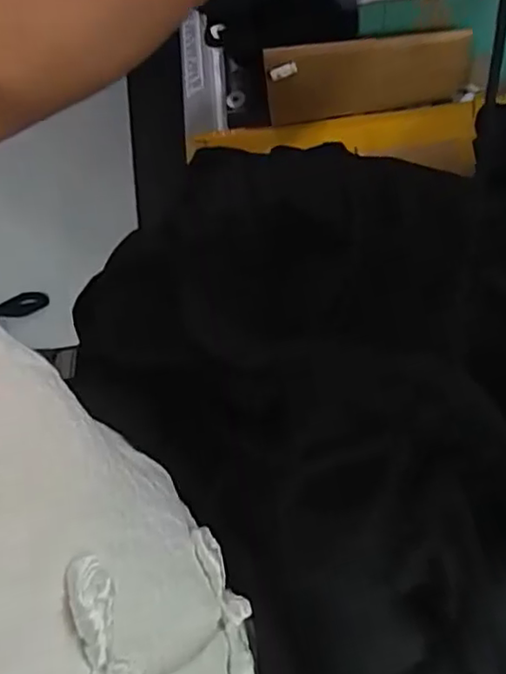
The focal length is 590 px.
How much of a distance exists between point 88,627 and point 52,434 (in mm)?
62

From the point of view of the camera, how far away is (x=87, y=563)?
20.7cm

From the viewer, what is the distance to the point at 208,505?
36.2cm

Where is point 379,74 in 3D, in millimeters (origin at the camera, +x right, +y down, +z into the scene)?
(112, -233, 490)

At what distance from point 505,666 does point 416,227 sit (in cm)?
29.3

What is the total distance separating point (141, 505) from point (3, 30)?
0.222 metres

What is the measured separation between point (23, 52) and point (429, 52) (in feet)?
1.116

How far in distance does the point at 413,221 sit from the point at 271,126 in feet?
0.723

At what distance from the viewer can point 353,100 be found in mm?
524

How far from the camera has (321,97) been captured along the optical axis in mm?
515

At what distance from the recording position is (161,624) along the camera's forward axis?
24.6 cm

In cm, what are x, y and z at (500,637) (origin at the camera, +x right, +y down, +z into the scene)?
(15.7, 18.6, 37.6)

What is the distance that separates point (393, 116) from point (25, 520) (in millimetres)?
495

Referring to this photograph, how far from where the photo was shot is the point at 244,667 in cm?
29.1

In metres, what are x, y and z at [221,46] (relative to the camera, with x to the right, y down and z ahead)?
(-0.031, -0.303, 0.589)

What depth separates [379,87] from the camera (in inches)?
20.04

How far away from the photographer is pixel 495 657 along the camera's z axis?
0.388m

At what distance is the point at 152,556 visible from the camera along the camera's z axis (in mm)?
255
